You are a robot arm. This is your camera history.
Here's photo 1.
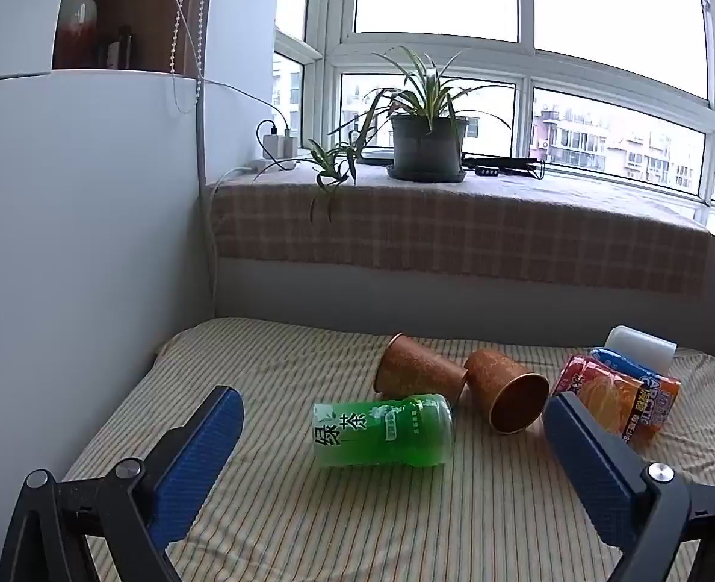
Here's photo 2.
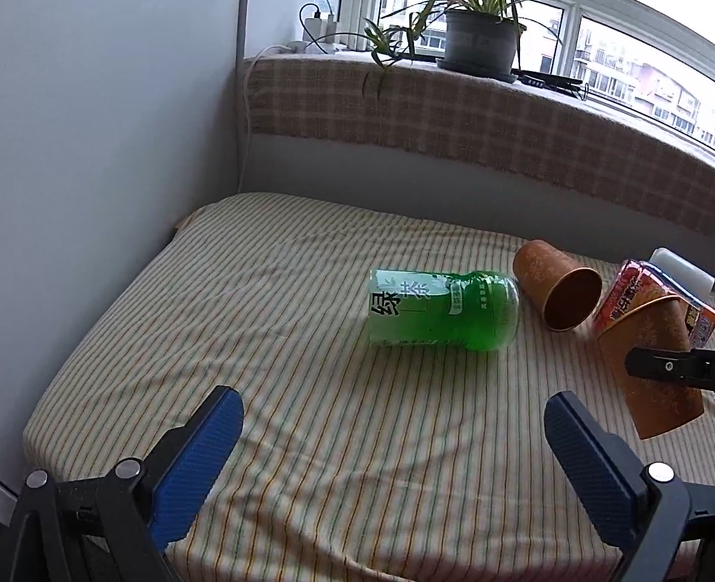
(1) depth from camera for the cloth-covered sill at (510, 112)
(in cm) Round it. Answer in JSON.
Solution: {"estimate_cm": 46}
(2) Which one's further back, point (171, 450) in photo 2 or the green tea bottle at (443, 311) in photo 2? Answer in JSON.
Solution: {"estimate": "green tea bottle at (443, 311) in photo 2"}
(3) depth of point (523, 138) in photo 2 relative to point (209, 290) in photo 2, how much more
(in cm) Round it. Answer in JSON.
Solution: {"estimate_cm": 14}
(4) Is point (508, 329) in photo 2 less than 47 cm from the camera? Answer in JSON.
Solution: {"estimate": true}
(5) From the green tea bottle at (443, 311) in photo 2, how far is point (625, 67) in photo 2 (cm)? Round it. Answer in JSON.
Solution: {"estimate_cm": 133}
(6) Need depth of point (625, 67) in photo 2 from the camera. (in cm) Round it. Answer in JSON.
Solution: {"estimate_cm": 88}
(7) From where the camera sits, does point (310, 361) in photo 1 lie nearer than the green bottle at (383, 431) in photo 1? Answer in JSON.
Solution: {"estimate": false}
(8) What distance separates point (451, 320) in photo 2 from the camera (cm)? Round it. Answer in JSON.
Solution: {"estimate_cm": 27}
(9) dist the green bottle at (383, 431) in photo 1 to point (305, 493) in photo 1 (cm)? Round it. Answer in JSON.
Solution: {"estimate_cm": 9}
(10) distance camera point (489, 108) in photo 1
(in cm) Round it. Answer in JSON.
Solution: {"estimate_cm": 114}
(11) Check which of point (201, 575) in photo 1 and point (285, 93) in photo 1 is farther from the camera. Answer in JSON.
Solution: {"estimate": "point (285, 93) in photo 1"}
